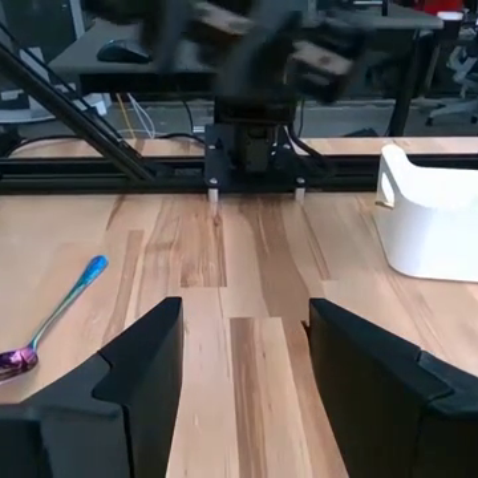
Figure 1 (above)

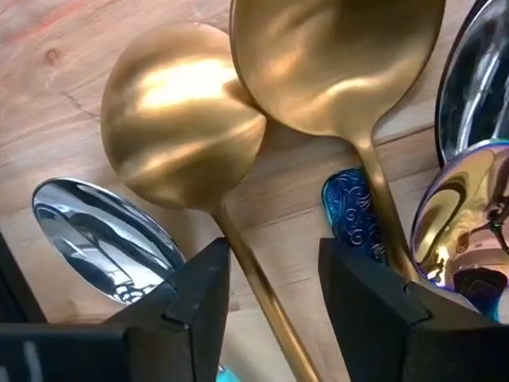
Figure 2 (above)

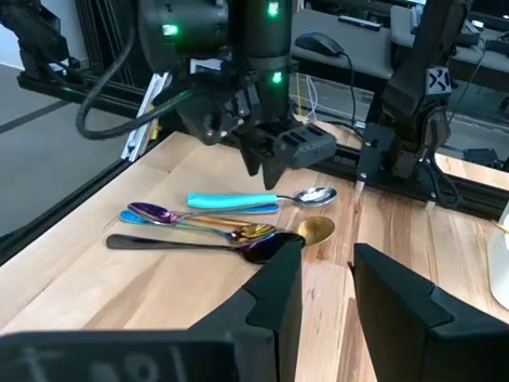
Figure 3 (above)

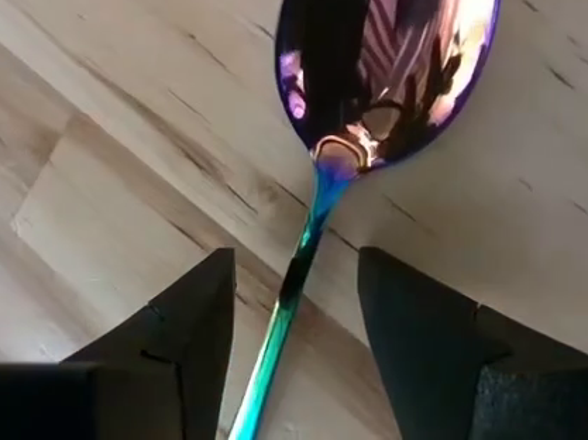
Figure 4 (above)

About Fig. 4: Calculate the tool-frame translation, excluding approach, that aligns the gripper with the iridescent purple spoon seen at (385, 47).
0 inches to the right; 2 inches up

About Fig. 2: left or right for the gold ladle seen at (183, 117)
Left

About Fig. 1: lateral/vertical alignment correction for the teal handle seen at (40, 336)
6 inches to the left; 5 inches down

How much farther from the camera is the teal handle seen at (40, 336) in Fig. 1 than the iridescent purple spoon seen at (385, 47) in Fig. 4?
10 inches

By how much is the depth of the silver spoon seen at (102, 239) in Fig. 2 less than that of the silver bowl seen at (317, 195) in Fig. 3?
14 inches

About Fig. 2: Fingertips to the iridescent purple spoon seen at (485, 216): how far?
Approx. 2 inches

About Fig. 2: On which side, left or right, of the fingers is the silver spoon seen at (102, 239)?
Left

